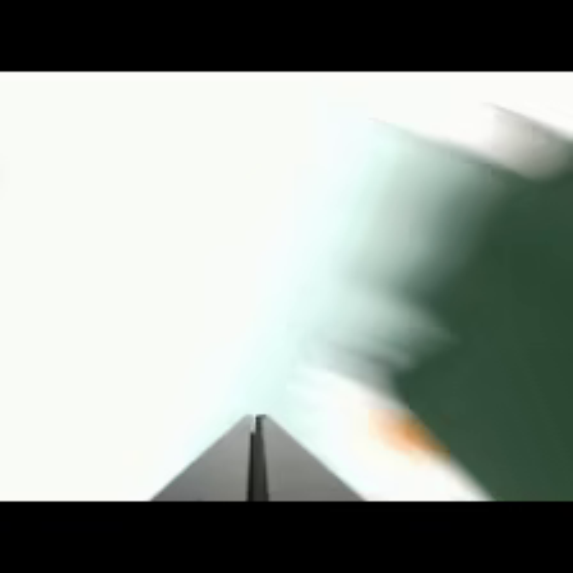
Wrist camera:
[request] Please tell me the depth of the point at x=211, y=479 as seen from the camera. Measure in mm. No need to be exact. Use a full sentence.
[reply] From the viewpoint of this photo, the point at x=211, y=479 is 141mm away.
[request] How far is the point at x=211, y=479 from the point at x=280, y=446? Measure in mm. No need to be exact. Use a full sentence.
[reply] The vector from the point at x=211, y=479 to the point at x=280, y=446 has a length of 31mm.
[request] distance from camera to the point at x=200, y=474? Measure in mm. No need to be exact. Use a full sentence.
[reply] In camera coordinates, the point at x=200, y=474 has a depth of 144mm.
[request] what depth is the point at x=274, y=448 at
Measure in mm. No need to be exact. Use a full sentence.
[reply] The distance from the camera to the point at x=274, y=448 is 165mm.
[request] What's the distance to the point at x=200, y=479 from the camera position? Measure in mm. No need to be exact. Use a full sentence.
[reply] Along the camera's viewing axis, the point at x=200, y=479 is 141mm out.
[request] Compute the norm of the vector from the point at x=200, y=474 to the point at x=244, y=431. Measure in mm. No need to be exact. Use a full sentence.
[reply] The 3D distance between the point at x=200, y=474 and the point at x=244, y=431 comes to 37mm.
